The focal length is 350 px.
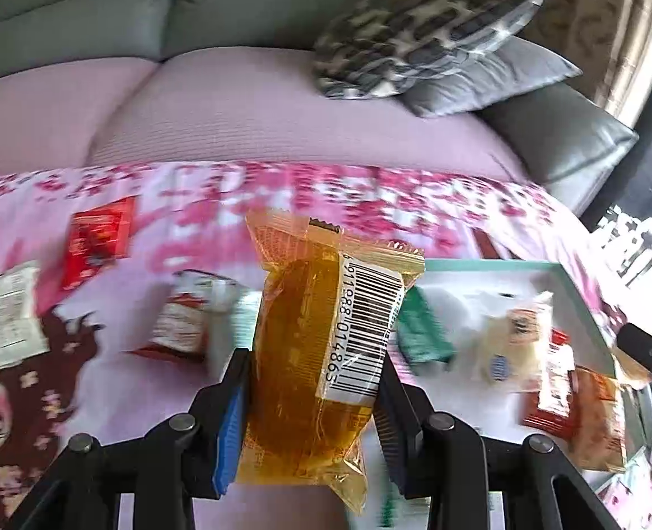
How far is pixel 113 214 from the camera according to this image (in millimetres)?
231

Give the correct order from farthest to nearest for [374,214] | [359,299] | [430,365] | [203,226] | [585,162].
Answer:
1. [585,162]
2. [374,214]
3. [203,226]
4. [430,365]
5. [359,299]

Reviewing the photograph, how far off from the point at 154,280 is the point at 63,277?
0.079 meters

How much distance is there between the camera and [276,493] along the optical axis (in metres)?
0.168

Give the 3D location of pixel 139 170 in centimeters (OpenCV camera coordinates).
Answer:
(-20.8, -10.7, 33.5)

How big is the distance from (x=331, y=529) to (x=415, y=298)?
0.559ft

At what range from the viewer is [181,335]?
20.0 cm

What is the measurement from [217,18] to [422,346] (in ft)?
2.958

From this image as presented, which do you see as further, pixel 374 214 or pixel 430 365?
pixel 374 214

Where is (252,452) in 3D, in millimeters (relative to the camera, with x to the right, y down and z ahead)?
(-24, 63, 102)

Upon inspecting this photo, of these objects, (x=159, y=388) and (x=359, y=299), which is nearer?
(x=359, y=299)

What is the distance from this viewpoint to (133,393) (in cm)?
18.7

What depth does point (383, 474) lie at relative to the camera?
0.183 m

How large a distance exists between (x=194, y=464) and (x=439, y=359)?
0.628ft

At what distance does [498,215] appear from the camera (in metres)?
0.408

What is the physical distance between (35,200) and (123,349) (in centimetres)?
22.8

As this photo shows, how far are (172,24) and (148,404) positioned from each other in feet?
3.051

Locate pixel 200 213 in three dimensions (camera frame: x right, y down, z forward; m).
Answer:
(-0.118, -0.049, 0.306)

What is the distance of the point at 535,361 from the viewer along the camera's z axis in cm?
21.0

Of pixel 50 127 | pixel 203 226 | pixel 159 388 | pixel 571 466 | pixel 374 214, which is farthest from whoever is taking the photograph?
pixel 50 127

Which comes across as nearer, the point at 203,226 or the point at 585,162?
the point at 203,226

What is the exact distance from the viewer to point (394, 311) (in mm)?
107

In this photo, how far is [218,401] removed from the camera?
84 millimetres
